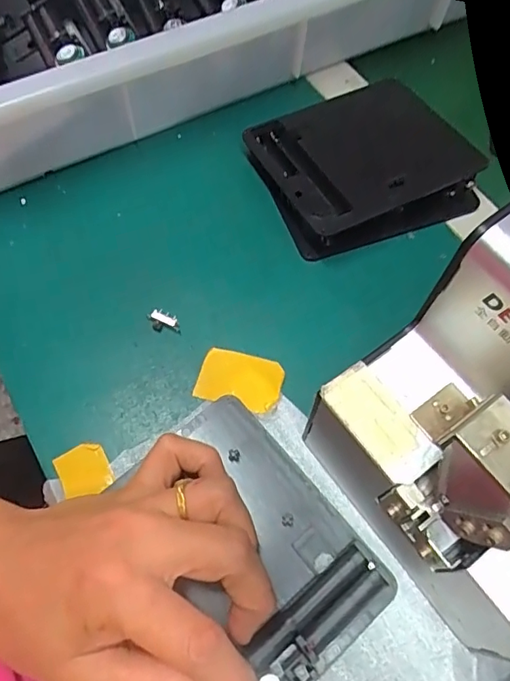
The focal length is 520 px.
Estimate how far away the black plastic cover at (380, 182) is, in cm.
34.9
